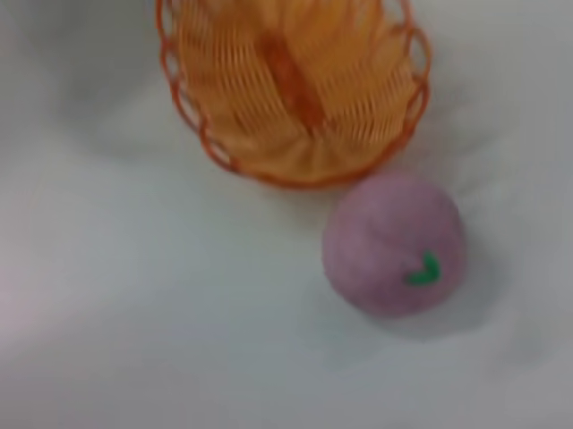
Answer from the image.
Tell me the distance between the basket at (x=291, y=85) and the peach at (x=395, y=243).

12.3 cm

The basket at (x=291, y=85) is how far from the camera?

29.9 cm

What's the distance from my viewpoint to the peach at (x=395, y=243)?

21.9 cm

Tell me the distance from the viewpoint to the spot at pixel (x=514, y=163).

27.2 cm

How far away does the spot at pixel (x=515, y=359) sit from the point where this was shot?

23.9 cm

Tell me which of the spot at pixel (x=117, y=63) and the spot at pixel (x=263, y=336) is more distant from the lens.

the spot at pixel (x=117, y=63)

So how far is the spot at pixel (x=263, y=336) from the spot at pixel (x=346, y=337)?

3.9 cm

